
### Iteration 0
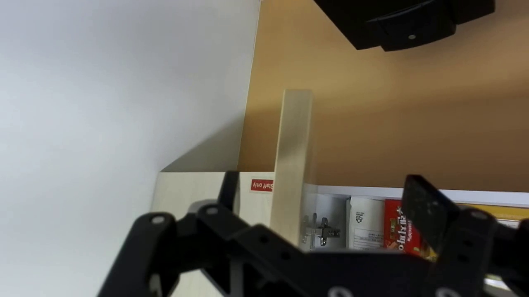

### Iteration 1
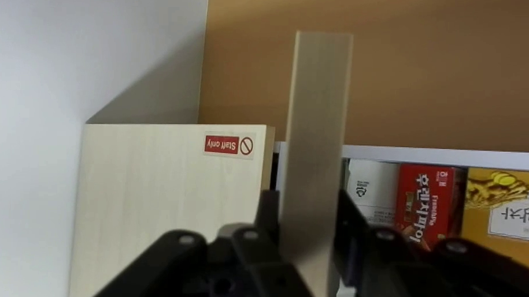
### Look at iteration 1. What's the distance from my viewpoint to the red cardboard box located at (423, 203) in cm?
approx. 47.6 centimeters

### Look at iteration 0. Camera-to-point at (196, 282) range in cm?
approx. 69.7 centimeters

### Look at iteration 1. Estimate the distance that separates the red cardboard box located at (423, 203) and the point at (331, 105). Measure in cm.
approx. 37.1 centimeters

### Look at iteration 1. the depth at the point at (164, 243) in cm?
approx. 11.7 centimeters

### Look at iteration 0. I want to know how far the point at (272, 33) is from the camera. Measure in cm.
approx. 122.6 centimeters

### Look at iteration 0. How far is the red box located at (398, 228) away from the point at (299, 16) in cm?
approx. 90.4 centimeters

